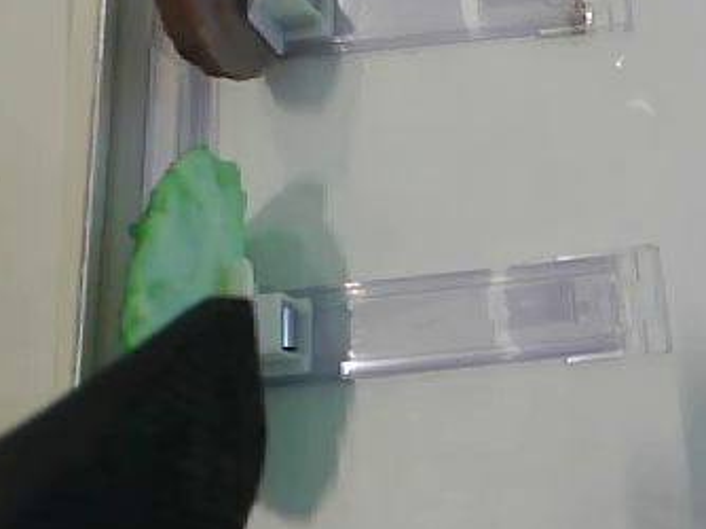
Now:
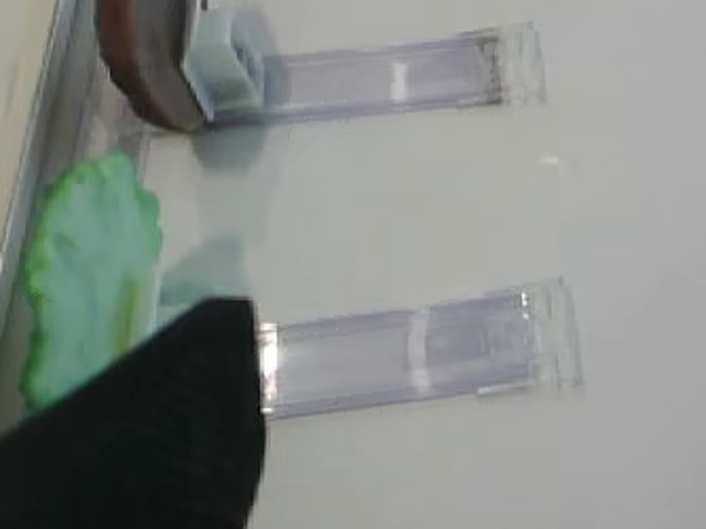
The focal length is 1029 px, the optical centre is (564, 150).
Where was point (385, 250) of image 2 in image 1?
[468, 202]
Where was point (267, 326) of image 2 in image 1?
[352, 284]
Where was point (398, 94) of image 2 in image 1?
[474, 21]
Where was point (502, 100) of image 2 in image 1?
[585, 30]
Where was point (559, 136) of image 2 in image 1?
[645, 73]
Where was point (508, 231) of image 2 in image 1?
[593, 184]
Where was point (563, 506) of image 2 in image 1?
[649, 477]
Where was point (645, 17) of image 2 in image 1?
out of view
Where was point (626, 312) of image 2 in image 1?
out of view
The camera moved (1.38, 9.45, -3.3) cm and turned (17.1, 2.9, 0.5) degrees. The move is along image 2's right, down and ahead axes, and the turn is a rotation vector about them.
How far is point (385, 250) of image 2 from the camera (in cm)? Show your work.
Same point in image 1: (468, 202)
Lens distortion: small
Corrected for the turn = (468, 202) rotated by (-17.1, -2.9, -0.5) degrees = (409, 527)
Parallax in y = 527 − 250 = 277 px
Pixels from centre = 527 − 150 = 377 px
Depth = (focal length × move down − pixels from centre × move ahead) ÷ parallax = (1029 × 9.45 − 377 × (-3.3)) ÷ 277 = (9724.05 − (-1244.1)) ÷ 277 = 10968.15 ÷ 277 = 39.6 cm
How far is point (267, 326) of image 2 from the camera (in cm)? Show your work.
Same point in image 1: (352, 284)
Lens distortion: small
Corrected for the turn = (352, 284) rotated by (-17.1, -2.9, -0.5) degrees = (277, 626)
Parallax in y = 626 − 326 = 300 px
Pixels from centre = 626 − 150 = 476 px
Depth = (focal length × move down − pixels from centre × move ahead) ÷ parallax = (1029 × 9.45 − 476 × (-3.3)) ÷ 300 = (9724.05 − (-1570.8)) ÷ 300 = 11294.85 ÷ 300 = 37.6 cm
